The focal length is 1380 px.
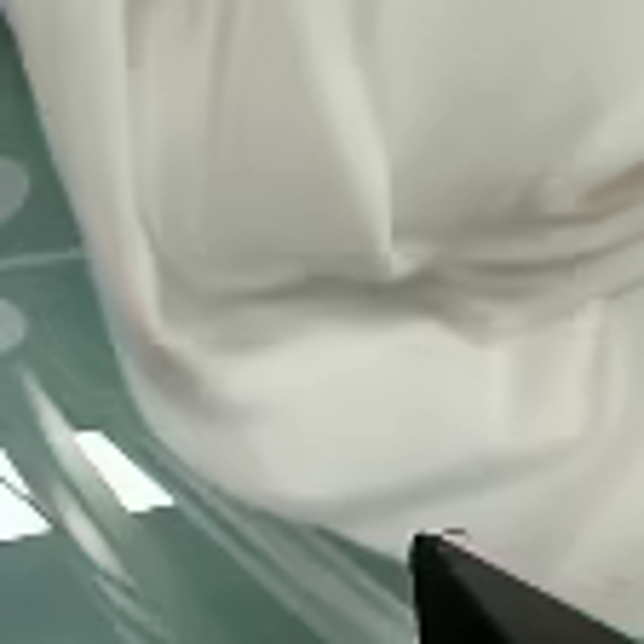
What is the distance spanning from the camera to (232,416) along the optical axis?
0.232 metres

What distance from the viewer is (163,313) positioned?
0.708 ft

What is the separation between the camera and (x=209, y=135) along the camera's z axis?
209mm

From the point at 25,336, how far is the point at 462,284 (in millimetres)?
90

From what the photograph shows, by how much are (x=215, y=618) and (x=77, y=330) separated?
0.230 feet

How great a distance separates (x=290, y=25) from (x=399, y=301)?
0.059 m

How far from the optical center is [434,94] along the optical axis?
235 millimetres

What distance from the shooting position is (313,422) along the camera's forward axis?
245 mm

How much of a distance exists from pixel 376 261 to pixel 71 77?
72mm

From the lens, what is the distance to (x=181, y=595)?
24.3 cm

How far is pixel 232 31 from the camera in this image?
0.206 metres

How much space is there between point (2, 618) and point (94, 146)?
0.258 feet

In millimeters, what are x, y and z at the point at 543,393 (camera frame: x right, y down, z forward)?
(44, 14, 283)

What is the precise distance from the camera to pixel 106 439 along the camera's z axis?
0.219 metres

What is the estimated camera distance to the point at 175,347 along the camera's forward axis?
21.9 centimetres

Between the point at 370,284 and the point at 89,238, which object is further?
the point at 370,284

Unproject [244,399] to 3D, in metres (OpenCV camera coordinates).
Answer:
(-0.013, 0.013, 0.232)

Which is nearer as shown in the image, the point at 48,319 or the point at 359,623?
the point at 48,319

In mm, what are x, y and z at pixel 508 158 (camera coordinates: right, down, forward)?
(33, -29, 251)

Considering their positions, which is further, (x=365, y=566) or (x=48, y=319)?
(x=365, y=566)
